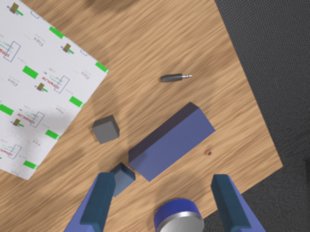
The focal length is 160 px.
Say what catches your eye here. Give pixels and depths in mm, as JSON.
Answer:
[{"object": "plug", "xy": [174, 77], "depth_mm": 200}, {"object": "book", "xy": [38, 86], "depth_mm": 175}, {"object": "nut", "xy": [209, 153], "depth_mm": 259}, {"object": "can", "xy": [178, 217], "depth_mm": 250}, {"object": "block", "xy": [106, 129], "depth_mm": 191}]

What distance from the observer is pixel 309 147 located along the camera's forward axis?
1.332 metres

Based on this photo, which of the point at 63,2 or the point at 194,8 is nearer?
the point at 63,2

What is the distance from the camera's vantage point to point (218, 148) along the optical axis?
262 millimetres

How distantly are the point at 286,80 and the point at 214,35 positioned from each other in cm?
120.7

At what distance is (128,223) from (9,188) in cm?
19.2

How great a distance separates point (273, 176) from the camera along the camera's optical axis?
1374 mm

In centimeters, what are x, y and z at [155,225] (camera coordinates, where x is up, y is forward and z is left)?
(-18.5, 26.5, -0.2)

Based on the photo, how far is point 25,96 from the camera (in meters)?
0.176

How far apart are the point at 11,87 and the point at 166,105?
18.0 centimetres

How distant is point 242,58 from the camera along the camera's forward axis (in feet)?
3.166

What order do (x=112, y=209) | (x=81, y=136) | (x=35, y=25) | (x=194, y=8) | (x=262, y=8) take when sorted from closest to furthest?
(x=35, y=25), (x=194, y=8), (x=81, y=136), (x=112, y=209), (x=262, y=8)

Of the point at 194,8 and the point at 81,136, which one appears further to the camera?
the point at 81,136

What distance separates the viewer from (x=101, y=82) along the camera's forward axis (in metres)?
0.196

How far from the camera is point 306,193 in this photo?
1539 millimetres

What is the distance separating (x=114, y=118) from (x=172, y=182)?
150 mm

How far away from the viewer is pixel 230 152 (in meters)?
0.269

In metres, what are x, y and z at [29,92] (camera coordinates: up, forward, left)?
(0.026, 0.175, 0.140)
